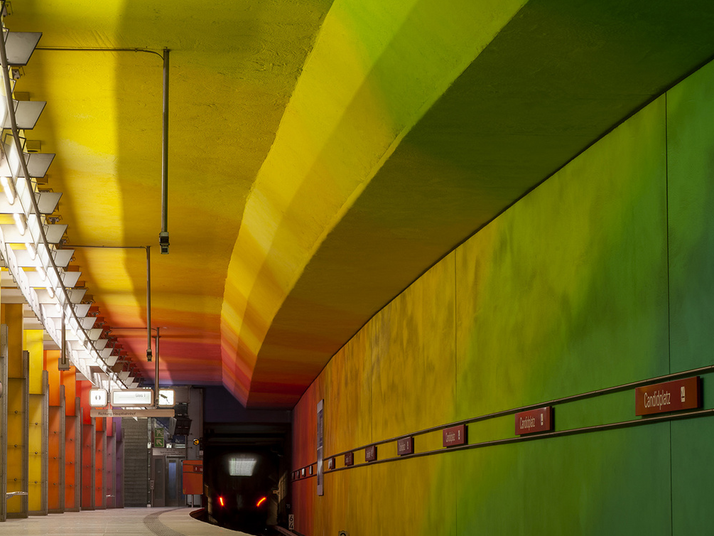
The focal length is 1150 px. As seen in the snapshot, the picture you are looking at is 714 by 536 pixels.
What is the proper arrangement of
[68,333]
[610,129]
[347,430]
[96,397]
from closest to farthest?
[610,129] < [347,430] < [68,333] < [96,397]

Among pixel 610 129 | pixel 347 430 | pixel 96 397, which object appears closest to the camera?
pixel 610 129

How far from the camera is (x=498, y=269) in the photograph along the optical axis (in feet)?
33.1

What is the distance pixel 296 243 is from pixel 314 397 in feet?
44.5

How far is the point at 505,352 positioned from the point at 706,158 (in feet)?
12.6

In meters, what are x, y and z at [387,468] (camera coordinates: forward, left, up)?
(15.36, -0.41, -2.69)

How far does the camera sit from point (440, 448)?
12.0 metres

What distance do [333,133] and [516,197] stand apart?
5.28 ft

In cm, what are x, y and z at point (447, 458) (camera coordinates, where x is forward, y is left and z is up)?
(1177, -93, -196)

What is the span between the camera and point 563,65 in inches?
254

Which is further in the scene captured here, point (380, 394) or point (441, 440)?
point (380, 394)

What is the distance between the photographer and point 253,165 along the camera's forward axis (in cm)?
1374

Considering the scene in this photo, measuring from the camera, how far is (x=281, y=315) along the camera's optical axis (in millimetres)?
16734

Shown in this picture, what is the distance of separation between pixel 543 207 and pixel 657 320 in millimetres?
2401

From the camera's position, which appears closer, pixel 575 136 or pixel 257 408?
pixel 575 136

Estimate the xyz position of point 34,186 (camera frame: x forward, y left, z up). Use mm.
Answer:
(14574, 4121, 1041)

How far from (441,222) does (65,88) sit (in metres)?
3.92

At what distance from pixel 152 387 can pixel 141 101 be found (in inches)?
1119

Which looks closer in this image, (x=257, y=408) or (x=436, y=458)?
(x=436, y=458)

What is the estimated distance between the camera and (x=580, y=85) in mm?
6766

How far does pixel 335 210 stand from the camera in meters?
10.5

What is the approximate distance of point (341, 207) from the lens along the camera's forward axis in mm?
10260

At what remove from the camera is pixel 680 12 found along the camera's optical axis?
567 centimetres
